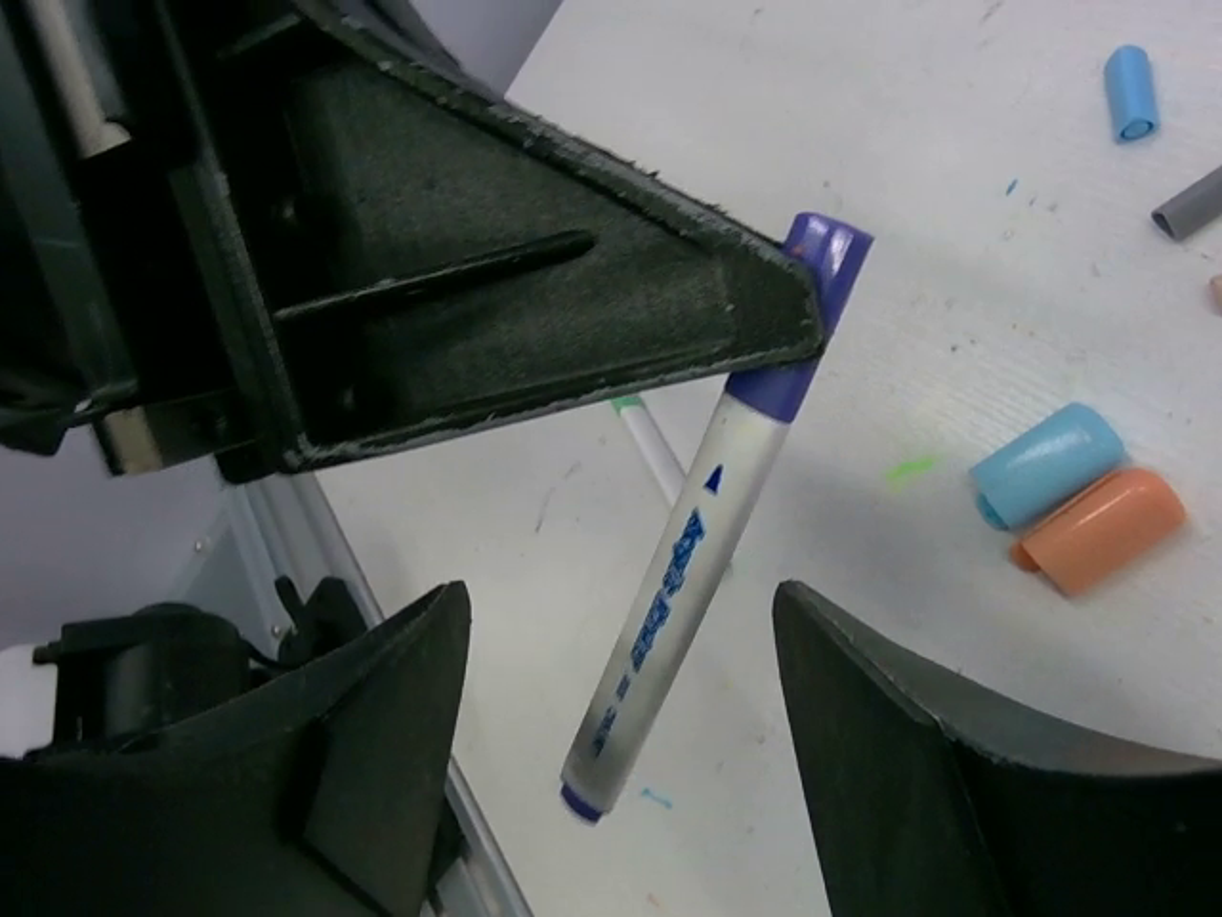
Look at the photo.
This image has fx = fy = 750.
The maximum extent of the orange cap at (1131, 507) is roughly 0.04 m.
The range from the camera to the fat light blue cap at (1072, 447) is 0.22 m.
